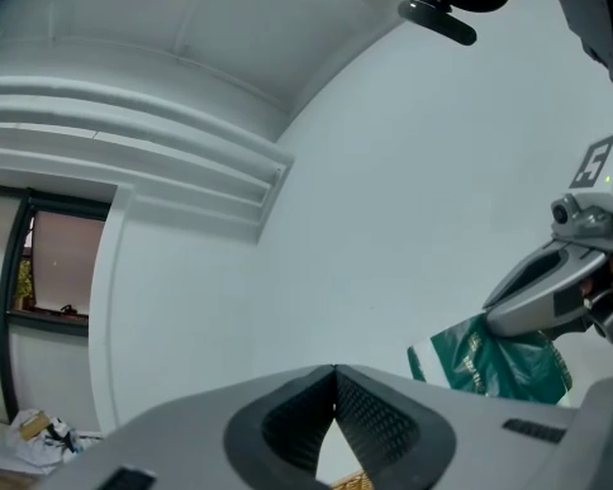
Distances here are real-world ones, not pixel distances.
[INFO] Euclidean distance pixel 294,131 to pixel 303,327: 1419 mm
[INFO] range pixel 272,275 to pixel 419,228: 886 mm
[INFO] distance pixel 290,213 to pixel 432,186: 802 mm
